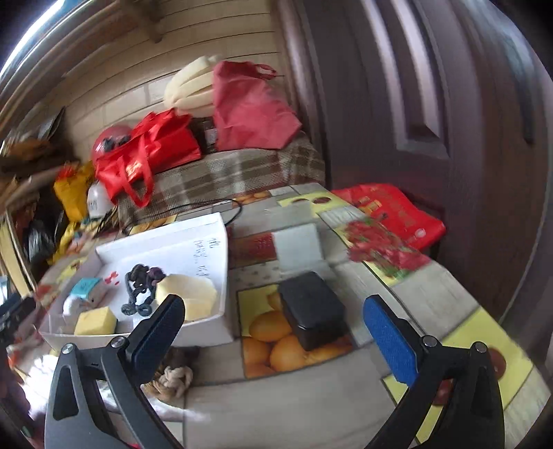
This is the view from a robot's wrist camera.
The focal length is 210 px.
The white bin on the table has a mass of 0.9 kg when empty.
Q1. How far back from the lens is point (287,211) (millimetres)? Return JSON.
A1. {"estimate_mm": 254}

Q2. Range to the point seen at (311,407) (millimetres)? Return JSON.
A2. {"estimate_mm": 112}

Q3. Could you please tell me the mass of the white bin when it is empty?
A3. The empty white bin has a mass of 0.9 kg.

Q4. What distance is the black box seen at (311,305) from the camera at (millimetres)? Return JSON.
A4. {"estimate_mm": 162}

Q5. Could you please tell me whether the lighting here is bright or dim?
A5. Fairly bright

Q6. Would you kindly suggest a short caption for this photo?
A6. Cluttered table with a white bin

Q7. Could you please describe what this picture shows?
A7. A gripper's dark fingers reach over a table with a patterned covering, which holds a white bin of small items and a small black block-like object, with red bags and a dark upright panel behind.

Q8. Judging from the image, how far is the black box seen at (311,305) from the point seen at (311,407) (millimetres)? Return JSON.
A8. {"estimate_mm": 83}

